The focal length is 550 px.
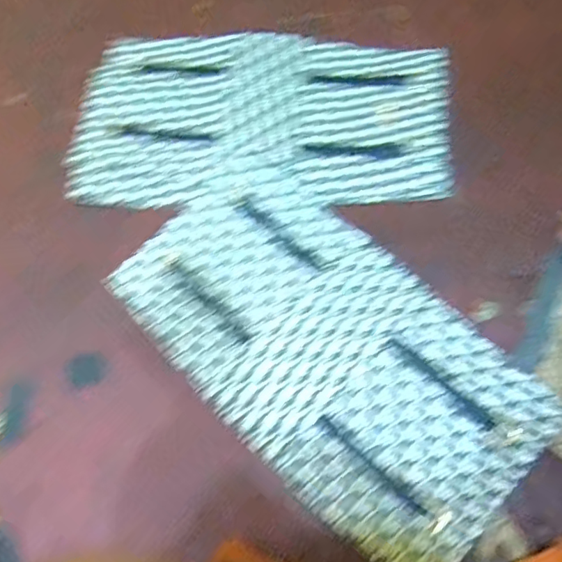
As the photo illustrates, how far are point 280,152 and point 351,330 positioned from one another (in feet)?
0.743

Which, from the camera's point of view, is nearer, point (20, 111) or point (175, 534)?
point (175, 534)

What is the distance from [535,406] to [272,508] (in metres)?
0.260

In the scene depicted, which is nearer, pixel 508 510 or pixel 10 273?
pixel 508 510

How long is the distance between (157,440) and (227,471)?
0.233ft

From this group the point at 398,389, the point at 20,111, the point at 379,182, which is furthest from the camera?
the point at 20,111

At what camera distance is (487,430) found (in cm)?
51.5

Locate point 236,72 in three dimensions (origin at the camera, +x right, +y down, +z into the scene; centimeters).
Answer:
(-5.7, -26.6, 70.4)

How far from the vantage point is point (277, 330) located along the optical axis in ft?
1.842

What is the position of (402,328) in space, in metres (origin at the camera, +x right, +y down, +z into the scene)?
(0.123, 0.048, 0.562)

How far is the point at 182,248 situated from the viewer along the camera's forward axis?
23.97 inches

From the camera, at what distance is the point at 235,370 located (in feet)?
1.782

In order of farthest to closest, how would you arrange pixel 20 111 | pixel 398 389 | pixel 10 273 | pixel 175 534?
pixel 10 273
pixel 20 111
pixel 398 389
pixel 175 534

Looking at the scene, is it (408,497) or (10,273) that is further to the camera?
(10,273)

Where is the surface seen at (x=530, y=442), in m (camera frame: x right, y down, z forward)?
(0.225, 0.146, 0.505)

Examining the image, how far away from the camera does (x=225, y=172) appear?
2.073 ft

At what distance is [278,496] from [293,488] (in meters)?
0.015

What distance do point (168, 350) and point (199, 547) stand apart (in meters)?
0.184

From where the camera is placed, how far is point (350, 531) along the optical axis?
0.483m

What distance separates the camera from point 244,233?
0.614 meters

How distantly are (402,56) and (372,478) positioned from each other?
1.626ft

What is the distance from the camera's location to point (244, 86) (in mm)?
694

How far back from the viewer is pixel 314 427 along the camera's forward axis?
1.702 ft
